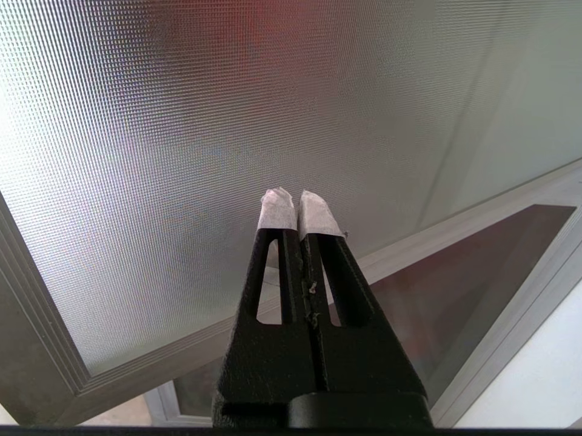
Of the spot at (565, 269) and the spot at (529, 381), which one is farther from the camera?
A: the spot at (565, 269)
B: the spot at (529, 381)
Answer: B: the spot at (529, 381)
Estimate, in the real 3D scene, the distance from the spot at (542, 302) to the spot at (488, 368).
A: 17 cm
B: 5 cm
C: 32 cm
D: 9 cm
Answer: A: 17 cm
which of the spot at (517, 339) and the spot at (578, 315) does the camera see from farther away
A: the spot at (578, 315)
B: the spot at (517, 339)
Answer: B: the spot at (517, 339)
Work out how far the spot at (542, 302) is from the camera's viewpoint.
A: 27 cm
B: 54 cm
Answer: B: 54 cm
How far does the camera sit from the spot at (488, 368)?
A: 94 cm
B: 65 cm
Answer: B: 65 cm
